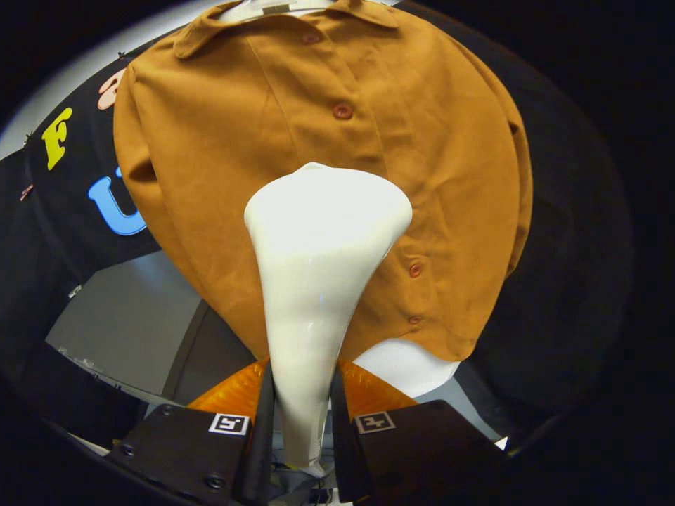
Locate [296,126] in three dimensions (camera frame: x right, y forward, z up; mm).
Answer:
(-27, 148, 111)

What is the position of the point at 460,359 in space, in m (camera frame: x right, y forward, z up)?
(0.196, 0.281, -0.180)

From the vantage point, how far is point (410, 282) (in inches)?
8.72

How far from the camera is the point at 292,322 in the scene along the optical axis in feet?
0.37

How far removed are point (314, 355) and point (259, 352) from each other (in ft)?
0.66

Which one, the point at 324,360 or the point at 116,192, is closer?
the point at 324,360

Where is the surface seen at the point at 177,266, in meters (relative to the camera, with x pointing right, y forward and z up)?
(-0.161, 0.193, -0.014)

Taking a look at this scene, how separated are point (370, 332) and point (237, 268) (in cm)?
17.4

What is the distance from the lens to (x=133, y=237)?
0.65 metres

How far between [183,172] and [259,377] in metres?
0.19

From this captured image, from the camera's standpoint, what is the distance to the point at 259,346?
0.840 feet

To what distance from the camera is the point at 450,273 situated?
21.6cm

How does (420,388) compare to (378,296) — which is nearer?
(378,296)

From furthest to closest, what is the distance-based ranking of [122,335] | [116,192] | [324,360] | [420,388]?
1. [116,192]
2. [420,388]
3. [122,335]
4. [324,360]

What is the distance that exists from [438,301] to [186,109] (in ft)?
1.06

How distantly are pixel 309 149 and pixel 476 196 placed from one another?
151mm

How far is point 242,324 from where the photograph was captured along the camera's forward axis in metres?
0.23

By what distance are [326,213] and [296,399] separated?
0.386ft

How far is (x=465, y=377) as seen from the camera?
918 millimetres

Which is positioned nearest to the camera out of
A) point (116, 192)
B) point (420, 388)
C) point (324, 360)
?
point (324, 360)

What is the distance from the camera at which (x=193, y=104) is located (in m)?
0.12

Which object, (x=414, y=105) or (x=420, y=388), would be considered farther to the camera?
(x=420, y=388)

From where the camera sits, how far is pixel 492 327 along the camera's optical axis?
74.2cm
